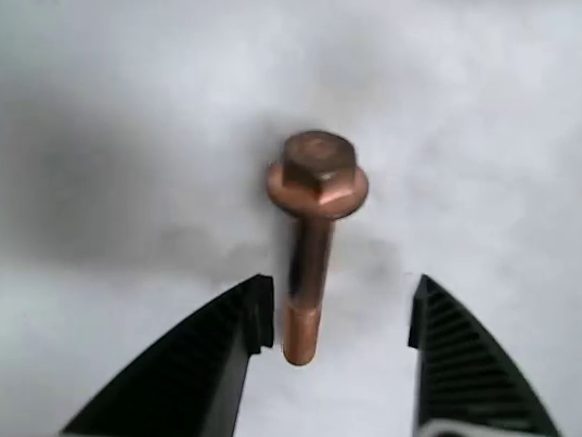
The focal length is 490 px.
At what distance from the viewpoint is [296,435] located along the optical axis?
0.611 ft

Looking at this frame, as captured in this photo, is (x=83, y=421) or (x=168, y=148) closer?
(x=83, y=421)

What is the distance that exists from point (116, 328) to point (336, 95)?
9.3cm

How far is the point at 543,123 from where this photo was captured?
11.0 centimetres

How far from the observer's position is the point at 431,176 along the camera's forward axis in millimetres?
117

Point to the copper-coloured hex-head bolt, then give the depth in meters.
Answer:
(313, 245), 0.120 meters

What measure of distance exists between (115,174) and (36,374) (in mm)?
83

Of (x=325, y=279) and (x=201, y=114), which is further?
(x=325, y=279)

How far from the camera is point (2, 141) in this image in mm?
106

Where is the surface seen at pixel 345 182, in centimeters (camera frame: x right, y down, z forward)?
(1.2, -0.8, 10.4)

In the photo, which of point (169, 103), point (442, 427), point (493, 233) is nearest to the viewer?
point (442, 427)

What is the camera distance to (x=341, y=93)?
0.103 metres

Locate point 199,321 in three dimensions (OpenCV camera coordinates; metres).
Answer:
(-0.021, 0.024, 0.114)

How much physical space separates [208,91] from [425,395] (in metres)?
0.072

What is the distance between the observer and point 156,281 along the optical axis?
13.3cm

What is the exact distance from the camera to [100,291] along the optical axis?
5.28 inches

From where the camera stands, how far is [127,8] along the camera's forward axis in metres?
0.091

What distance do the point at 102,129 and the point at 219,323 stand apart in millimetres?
50
